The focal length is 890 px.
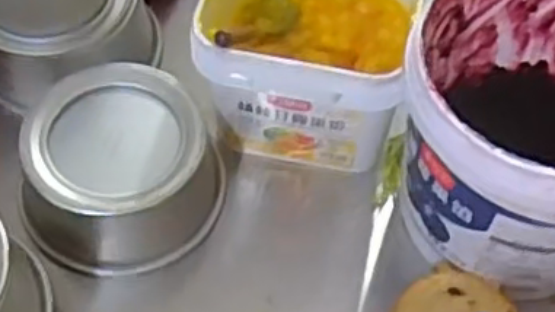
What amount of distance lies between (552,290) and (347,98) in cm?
21.4

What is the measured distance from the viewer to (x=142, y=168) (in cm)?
66.3

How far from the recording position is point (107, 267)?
2.292 feet

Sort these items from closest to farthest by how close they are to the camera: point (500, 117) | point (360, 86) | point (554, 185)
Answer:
1. point (554, 185)
2. point (360, 86)
3. point (500, 117)

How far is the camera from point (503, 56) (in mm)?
715

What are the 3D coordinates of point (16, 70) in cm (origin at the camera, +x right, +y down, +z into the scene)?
(-22.1, -7.3, 77.3)

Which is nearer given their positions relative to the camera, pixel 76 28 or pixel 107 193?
pixel 107 193

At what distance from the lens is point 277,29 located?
2.502 ft

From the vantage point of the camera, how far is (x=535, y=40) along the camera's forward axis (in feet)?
2.283

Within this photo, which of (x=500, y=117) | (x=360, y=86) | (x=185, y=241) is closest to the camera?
(x=360, y=86)

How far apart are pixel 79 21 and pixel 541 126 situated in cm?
40.6

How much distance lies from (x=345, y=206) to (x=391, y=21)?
0.167 meters

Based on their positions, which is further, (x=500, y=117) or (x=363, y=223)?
(x=500, y=117)

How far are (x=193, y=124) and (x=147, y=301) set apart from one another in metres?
0.147

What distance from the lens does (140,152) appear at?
671 millimetres

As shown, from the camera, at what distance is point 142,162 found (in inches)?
26.27

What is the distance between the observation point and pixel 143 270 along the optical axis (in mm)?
706

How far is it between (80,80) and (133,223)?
4.67 inches

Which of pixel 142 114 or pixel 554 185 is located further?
pixel 142 114

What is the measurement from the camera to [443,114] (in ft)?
1.799

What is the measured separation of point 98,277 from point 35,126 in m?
0.126

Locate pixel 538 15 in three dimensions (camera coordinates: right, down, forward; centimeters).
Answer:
(20.2, -10.9, 67.7)

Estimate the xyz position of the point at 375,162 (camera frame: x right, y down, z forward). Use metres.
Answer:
(0.081, 0.005, 0.735)
